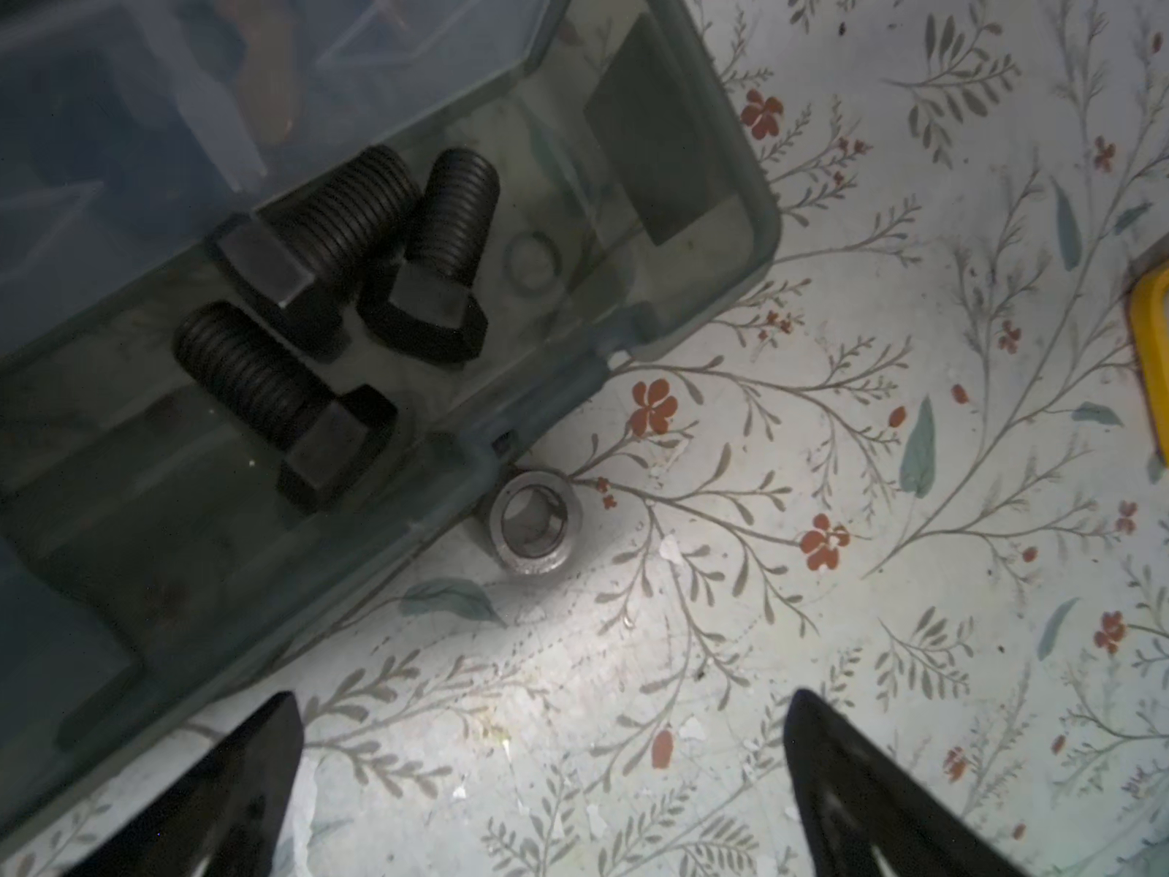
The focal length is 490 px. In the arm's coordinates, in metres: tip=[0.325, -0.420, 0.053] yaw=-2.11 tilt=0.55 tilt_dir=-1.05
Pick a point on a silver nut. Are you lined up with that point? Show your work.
Silver nut: pixel (533, 522)
Where the gripper would land: (496, 646)
Error right in the image ≈ 0.010 m
Error up in the image ≈ 0.030 m
Image right, in the arm's axes = (cos(yaw), sin(yaw)) = (cos(-2.11), sin(-2.11)) = (-0.513, -0.858)
Image up, in the arm's axes = (-sin(yaw), cos(yaw)) = (0.858, -0.513)
Move = error right · image right + error up · image up = 0.010 · (-0.513, -0.858) + 0.030 · (0.858, -0.513) = (0.021, -0.024) m
Goal = tip + move = (0.325, -0.420) + (0.021, -0.024) = (0.346, -0.444) m
Distance to move = √(0.021² + (-0.024)²) = 0.032 m
Lined up (within 0.02 m)? 0.032 ≥ 0.02, so no
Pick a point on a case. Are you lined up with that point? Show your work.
Case: pixel (762, 227)
Where the gripper would land: (496, 646)
Error right in the image ≈ 0.040 m
Error up in the image ≈ 0.088 m
Image right, in the arm's axes = (cos(yaw), sin(yaw)) = (cos(-2.11), sin(-2.11)) = (-0.513, -0.858)
Image up, in the arm's axes = (-sin(yaw), cos(yaw)) = (0.858, -0.513)
Move = error right · image right + error up · image up = 0.040 · (-0.513, -0.858) + 0.088 · (0.858, -0.513) = (0.055, -0.079) m
Goal = tip + move = (0.325, -0.420) + (0.055, -0.079) = (0.380, -0.499) m
Distance to move = √(0.055² + (-0.079)²) = 0.096 m
Lined up (within 0.02 m)? 0.096 ≥ 0.02, so no
